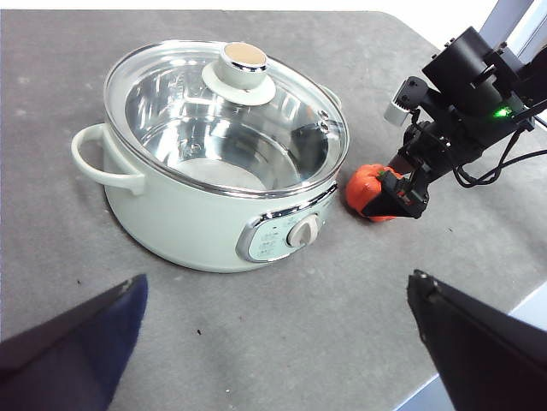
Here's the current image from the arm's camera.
Can you tell me the distance from the gripper's fingers to the lid at (208, 140)? Answer: ~16.0 inches.
how far sideways is the pot at (225, 145) from the tool tip Answer: 2.9 inches left.
how much further forward from the gripper tips to the pot at (225, 145) Answer: ~15.8 inches.
